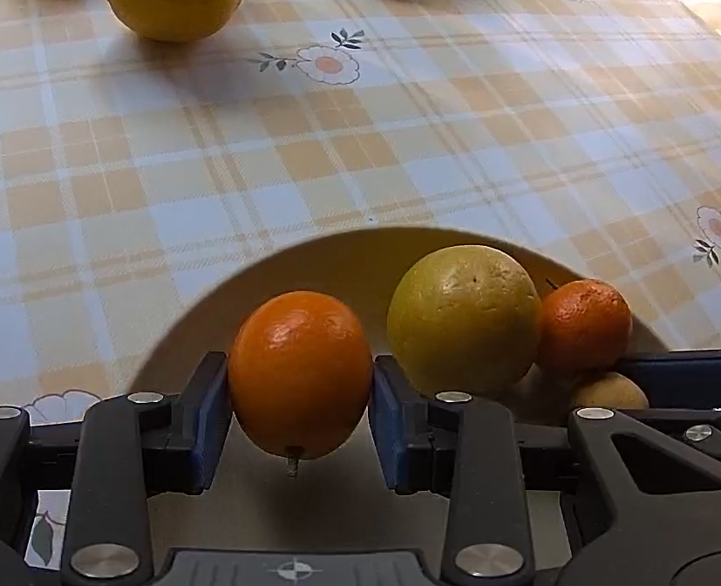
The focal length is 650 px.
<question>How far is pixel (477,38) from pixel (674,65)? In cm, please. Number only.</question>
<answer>16.5</answer>
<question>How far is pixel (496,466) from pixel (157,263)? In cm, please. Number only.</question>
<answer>14.1</answer>
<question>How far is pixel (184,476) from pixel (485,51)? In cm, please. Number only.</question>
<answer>28.9</answer>
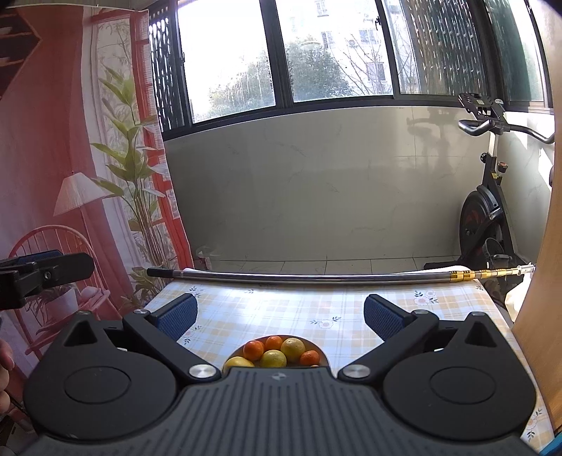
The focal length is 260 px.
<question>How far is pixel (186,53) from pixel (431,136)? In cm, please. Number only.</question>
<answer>171.4</answer>
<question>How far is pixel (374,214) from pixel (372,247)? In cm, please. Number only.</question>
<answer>21.3</answer>
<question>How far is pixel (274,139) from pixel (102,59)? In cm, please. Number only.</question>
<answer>102.1</answer>
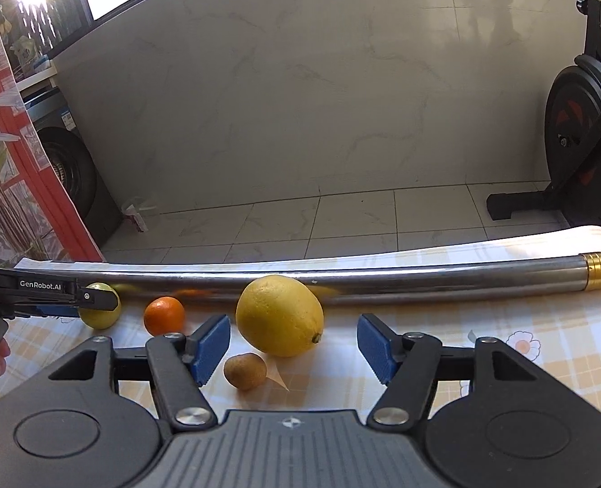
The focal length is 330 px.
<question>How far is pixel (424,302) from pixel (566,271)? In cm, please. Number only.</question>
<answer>11.3</answer>
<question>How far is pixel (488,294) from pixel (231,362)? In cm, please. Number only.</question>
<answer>18.2</answer>
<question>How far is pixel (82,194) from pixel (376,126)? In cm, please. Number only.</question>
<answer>124.5</answer>
